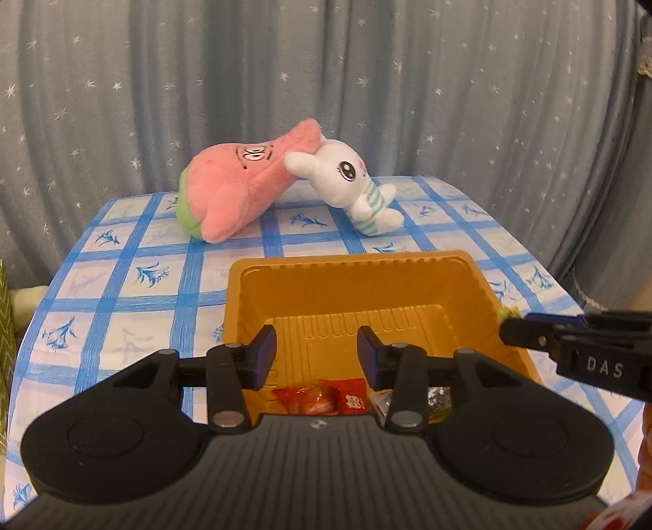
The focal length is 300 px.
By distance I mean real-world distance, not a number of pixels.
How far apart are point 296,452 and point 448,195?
65.9 cm

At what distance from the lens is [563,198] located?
2.754 feet

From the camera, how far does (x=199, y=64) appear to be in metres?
0.485

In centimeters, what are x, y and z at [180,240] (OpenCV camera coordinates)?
(-21.5, -2.8, 44.2)

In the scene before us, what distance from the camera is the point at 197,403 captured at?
24.6cm

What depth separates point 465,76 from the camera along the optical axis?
594 mm

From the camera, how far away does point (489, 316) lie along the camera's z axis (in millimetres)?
277

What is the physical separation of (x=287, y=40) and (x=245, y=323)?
0.480m

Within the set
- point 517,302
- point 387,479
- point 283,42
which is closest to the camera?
point 387,479

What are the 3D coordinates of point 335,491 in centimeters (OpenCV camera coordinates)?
(0.3, 4.0, 4.1)

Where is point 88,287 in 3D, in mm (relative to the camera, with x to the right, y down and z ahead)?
(-328, 42, 342)

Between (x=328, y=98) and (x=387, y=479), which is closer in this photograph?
(x=387, y=479)

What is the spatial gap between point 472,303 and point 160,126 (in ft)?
2.098

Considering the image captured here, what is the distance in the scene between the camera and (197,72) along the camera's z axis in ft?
1.624

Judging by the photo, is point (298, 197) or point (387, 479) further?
point (298, 197)

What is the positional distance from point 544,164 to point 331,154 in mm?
896

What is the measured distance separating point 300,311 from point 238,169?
0.213m

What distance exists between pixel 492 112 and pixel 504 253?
44.4 centimetres

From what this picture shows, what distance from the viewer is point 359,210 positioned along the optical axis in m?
0.422

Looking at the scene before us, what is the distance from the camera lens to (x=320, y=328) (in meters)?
0.324

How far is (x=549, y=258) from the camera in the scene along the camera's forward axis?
982 millimetres

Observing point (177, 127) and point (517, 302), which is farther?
point (177, 127)

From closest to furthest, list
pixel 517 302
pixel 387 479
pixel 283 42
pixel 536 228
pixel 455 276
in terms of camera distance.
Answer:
pixel 387 479, pixel 455 276, pixel 517 302, pixel 283 42, pixel 536 228
